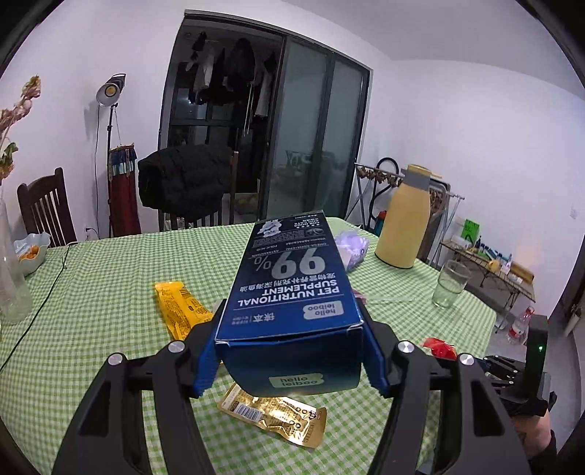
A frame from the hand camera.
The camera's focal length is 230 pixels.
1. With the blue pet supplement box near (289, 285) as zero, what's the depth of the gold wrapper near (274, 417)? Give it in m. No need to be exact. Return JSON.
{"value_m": 0.10}
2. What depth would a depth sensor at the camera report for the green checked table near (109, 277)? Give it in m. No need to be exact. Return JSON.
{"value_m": 0.38}
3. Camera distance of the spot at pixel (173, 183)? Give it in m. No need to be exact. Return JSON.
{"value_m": 0.92}
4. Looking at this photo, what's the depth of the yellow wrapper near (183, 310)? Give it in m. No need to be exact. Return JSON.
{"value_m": 0.32}
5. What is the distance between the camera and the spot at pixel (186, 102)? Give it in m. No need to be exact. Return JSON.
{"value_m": 2.64}
